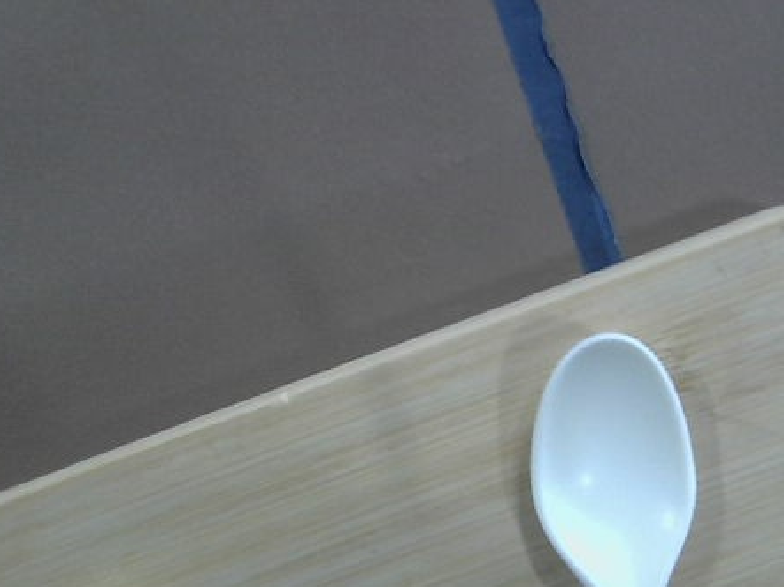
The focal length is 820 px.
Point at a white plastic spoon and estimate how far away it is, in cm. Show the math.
Pixel: (613, 458)
Endpoints: (551, 541), (684, 541)
Span in the image = 684 - 551 = 133 px
Actual span ≈ 2.8 cm
Distance from the camera = focal length × actual span / span in the image = 820 × 2.8 / 133 = 17.3 cm
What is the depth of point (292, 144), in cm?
19.3
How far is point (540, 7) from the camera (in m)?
0.193
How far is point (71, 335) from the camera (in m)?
0.194
